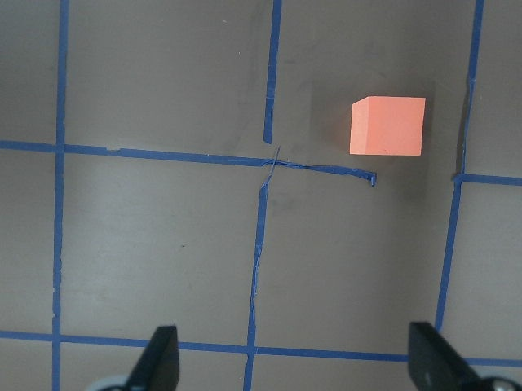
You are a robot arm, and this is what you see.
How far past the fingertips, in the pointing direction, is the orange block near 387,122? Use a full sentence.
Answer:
Only counting the approach direction, the orange block near 387,122 is forward of the fingertip plane by 24.8 centimetres.
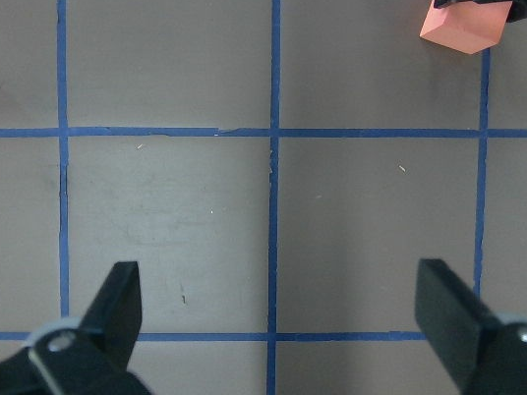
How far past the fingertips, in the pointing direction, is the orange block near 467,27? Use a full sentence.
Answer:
Only counting the approach direction, the orange block near 467,27 is forward of the fingertip plane by 33.5 centimetres.
